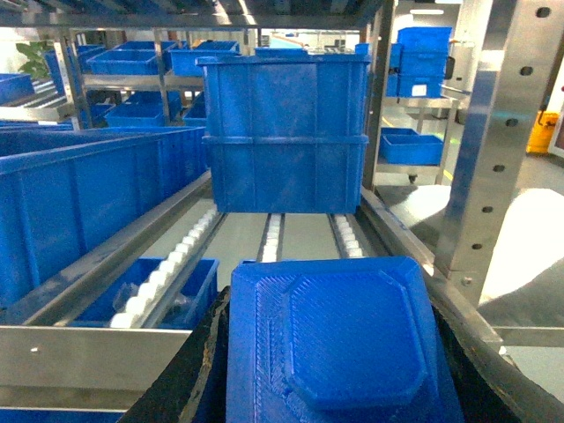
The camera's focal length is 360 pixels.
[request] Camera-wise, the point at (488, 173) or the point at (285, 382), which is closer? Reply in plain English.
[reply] When the point at (488, 173) and the point at (285, 382) are compared by distance to the camera, the closer is the point at (285, 382).
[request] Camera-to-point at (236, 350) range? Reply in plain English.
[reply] Seen from the camera, the point at (236, 350) lies at a depth of 7.1 cm.
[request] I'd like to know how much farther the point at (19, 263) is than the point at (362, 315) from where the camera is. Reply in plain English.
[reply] Seen from the camera, the point at (19, 263) lies further off than the point at (362, 315) by about 33.7 cm.
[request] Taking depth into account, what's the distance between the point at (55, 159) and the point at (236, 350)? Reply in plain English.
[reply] The estimated distance from the point at (236, 350) to the point at (55, 159) is 47.6 cm.
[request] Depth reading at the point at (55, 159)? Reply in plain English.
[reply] Judging by eye, the point at (55, 159) is 44.3 cm from the camera.
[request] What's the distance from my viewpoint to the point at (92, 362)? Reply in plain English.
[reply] The estimated depth of the point at (92, 362) from the camera is 35.0 cm.
